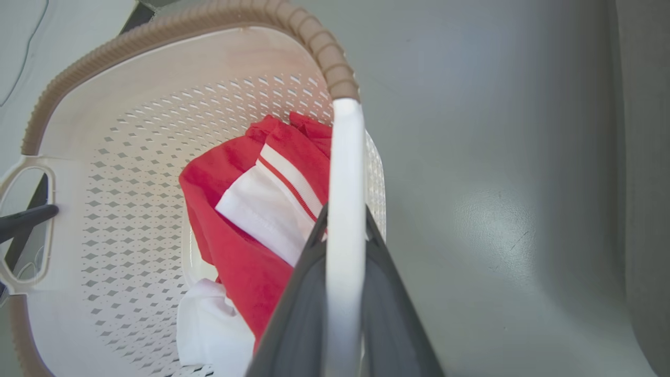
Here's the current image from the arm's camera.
Find the depth of the spot at x=297, y=155. Use centimeters. 20.1 cm
Checking: how far is the spot at x=114, y=321 from my camera right now? Use centimeters. 23.1 cm
What distance separates the spot at x=290, y=144 from the camera? Use centimeters. 20.4 cm
Compute the depth of the spot at x=309, y=129 in camera coordinates. Use centimeters. 20.7 cm
In this picture, how far from the camera is the spot at x=293, y=151? Use centimeters. 20.2 cm
Would the spot at x=61, y=174 be more than 50 cm from the camera in this shot? (yes/no) no
The spot at x=167, y=161 — depth? Use centimeters. 28.6 cm
I'm wondering how far the spot at x=309, y=129 is from the spot at x=61, y=174. Use centimeters. 22.6 cm
